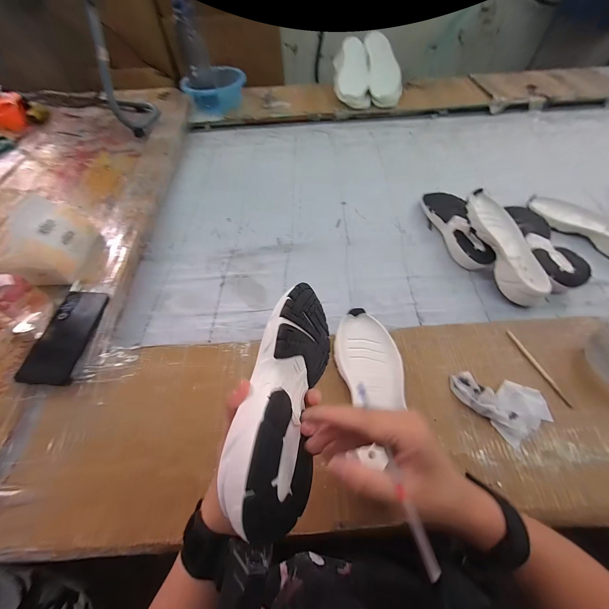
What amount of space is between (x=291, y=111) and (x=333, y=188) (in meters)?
0.438

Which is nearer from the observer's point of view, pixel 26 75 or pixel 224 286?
pixel 224 286

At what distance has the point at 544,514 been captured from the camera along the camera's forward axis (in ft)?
1.062

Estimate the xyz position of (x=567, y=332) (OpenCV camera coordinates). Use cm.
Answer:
(44.1, 4.8, 44.7)

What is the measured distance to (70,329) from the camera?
462 millimetres

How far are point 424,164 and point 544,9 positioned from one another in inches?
73.61

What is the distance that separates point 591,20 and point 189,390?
2.512 metres

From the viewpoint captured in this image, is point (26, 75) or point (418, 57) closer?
point (26, 75)

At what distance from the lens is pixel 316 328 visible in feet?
1.051

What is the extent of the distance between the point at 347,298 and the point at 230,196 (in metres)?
0.460

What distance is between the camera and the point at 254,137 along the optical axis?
2.901 ft

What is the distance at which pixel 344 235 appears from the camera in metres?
0.634

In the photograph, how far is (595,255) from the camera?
576 millimetres

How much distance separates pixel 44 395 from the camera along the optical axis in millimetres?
418

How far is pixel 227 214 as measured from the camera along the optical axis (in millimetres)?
707

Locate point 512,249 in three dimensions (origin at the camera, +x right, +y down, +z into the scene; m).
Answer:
(0.415, -0.111, 0.534)

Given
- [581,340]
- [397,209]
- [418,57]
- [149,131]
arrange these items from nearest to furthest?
[581,340], [397,209], [149,131], [418,57]

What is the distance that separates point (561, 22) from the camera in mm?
1529

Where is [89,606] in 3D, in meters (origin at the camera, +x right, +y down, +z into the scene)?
(-0.361, 0.509, 0.450)

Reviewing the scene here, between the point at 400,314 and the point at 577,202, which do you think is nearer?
the point at 400,314

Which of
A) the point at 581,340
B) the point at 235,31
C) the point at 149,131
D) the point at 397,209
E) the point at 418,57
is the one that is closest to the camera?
the point at 581,340

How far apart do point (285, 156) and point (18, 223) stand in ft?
2.127

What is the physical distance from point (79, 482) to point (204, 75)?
1.160 meters
